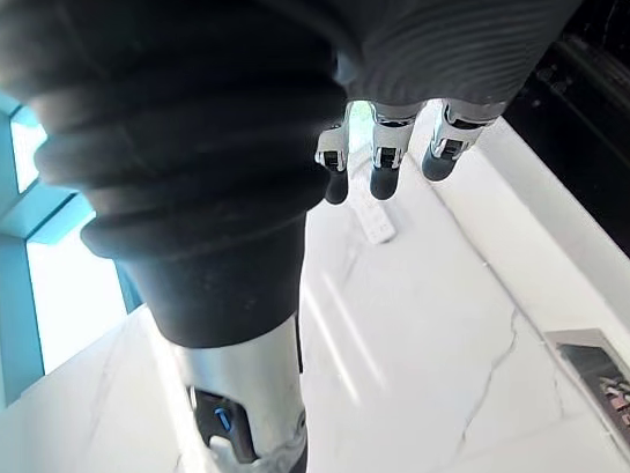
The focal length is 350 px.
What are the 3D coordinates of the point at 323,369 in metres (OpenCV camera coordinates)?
(0.016, 0.267, 0.689)

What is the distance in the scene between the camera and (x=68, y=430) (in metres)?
0.815

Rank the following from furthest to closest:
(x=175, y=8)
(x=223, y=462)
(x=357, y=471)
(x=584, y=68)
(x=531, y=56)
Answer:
(x=357, y=471), (x=584, y=68), (x=531, y=56), (x=223, y=462), (x=175, y=8)

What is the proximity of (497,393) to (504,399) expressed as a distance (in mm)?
12

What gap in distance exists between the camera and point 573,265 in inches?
13.56

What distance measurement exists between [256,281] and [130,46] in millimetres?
39

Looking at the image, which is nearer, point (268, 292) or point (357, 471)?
point (268, 292)

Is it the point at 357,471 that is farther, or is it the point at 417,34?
the point at 357,471

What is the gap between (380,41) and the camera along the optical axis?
7.9 cm

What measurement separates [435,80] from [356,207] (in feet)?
2.127

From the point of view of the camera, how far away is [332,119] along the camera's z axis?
65 millimetres

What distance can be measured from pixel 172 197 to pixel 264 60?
0.025 m

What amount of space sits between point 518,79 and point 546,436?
0.609 meters

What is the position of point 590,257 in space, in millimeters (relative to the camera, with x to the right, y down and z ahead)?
(256, 20, 341)

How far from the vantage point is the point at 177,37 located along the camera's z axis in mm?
48

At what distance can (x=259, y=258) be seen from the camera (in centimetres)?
6.3

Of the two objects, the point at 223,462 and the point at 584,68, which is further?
the point at 584,68

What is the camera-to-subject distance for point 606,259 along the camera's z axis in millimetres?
336

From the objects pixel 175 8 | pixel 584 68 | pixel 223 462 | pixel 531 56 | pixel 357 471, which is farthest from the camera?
pixel 357 471

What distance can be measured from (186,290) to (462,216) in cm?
64.4

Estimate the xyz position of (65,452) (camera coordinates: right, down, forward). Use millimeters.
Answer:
(-625, 541, 805)

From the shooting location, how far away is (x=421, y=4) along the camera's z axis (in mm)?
72

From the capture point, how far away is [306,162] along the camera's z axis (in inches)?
2.52
